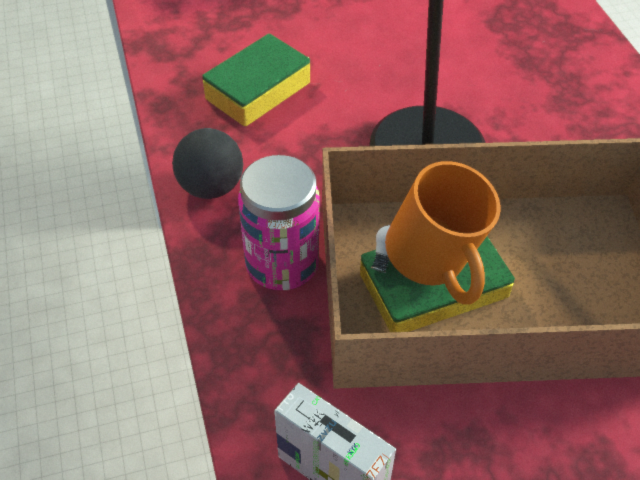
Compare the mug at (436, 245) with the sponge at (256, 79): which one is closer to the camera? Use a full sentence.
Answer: Checking the mug at (436, 245) against the sponge at (256, 79), the one with less depth is the mug.
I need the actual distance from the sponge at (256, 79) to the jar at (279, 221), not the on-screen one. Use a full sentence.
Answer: The distance of the sponge at (256, 79) from the jar at (279, 221) is about 9.9 in.
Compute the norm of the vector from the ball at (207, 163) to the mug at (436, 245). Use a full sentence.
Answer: The mug at (436, 245) lies at a distance from the ball at (207, 163) of about 9.4 in.
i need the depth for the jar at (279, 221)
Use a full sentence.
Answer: From the viewpoint of this photo, the jar at (279, 221) is 25.9 in away.
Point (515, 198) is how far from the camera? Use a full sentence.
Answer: The distance between the lens and point (515, 198) is 31.4 in.
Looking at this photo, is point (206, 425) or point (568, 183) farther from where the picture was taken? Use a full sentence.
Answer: When point (206, 425) and point (568, 183) are compared by camera distance, the farther is point (568, 183).
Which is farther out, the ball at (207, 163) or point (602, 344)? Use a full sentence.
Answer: Of the ball at (207, 163) and point (602, 344), the more distant from the viewpoint is the ball at (207, 163).
